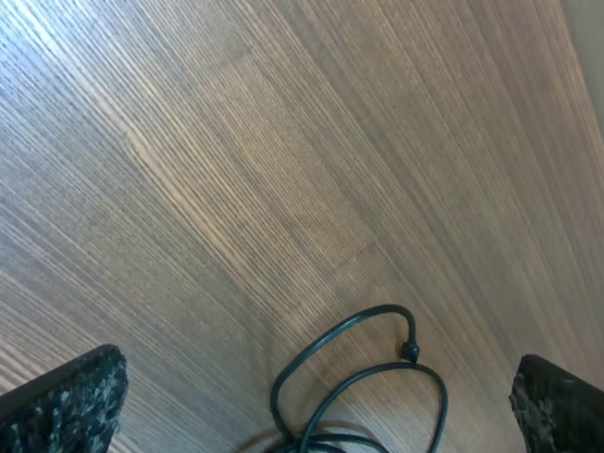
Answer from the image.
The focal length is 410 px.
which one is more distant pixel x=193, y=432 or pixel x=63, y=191 pixel x=193, y=432
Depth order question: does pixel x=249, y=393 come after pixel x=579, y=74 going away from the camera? nope
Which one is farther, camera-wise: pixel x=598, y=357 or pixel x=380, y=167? pixel x=598, y=357
